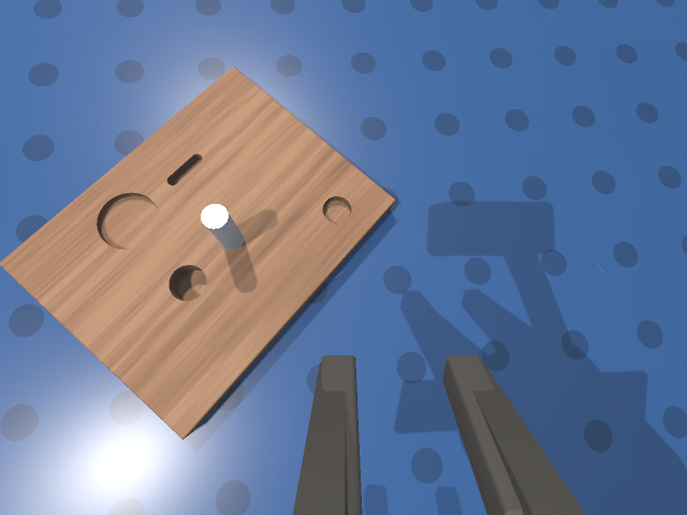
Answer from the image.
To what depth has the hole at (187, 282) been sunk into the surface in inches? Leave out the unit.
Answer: 0.5
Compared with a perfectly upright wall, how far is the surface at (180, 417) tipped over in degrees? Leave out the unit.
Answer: 90
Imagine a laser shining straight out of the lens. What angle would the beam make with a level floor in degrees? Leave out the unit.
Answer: 76
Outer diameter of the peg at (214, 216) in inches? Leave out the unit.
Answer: 0.4
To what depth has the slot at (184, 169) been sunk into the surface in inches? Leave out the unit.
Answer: 0.2
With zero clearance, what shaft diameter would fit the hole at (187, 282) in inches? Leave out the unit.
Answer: 0.6
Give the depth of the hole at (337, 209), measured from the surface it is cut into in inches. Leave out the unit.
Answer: 0.2
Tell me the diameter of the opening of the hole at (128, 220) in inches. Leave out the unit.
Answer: 1.0
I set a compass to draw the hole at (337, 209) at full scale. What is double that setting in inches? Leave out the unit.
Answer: 0.5
